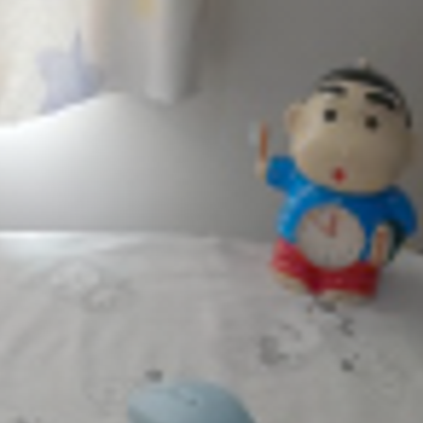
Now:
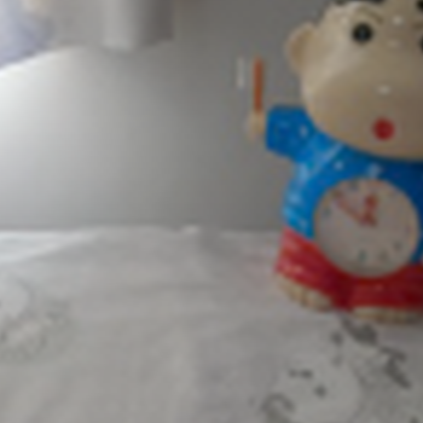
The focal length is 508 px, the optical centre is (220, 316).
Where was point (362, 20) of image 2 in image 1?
[330, 107]
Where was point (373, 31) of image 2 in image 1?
[337, 114]
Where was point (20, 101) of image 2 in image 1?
[73, 132]
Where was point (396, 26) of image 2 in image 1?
[351, 111]
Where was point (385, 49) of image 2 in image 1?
[343, 126]
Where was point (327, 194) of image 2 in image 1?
[304, 215]
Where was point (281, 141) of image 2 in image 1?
[277, 180]
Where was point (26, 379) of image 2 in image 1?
[107, 322]
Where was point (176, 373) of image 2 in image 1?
[205, 322]
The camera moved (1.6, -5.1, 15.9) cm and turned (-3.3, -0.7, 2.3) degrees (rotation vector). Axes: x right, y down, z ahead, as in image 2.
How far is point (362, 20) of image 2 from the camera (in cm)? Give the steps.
Match in image 1: (330, 107)
Lens distortion: too large to triangulate
Depth by eye ≈ 22.0 cm
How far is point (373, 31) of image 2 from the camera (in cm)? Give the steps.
Match in image 1: (337, 114)
Lens distortion: too large to triangulate
Depth by eye ≈ 21.8 cm
